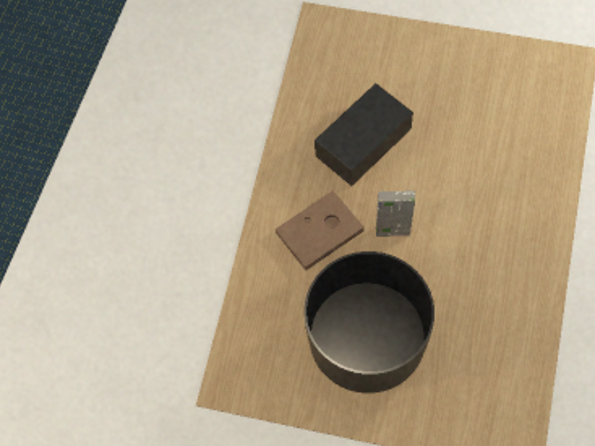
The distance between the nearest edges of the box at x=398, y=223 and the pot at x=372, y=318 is 5.6 centimetres.
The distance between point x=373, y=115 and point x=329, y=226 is 14.5 centimetres.
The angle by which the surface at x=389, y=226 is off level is 90 degrees.
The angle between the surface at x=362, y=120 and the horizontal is 0 degrees.
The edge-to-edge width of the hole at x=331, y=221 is 1.8 centimetres.
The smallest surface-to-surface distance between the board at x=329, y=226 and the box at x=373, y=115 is 2.3 centimetres.
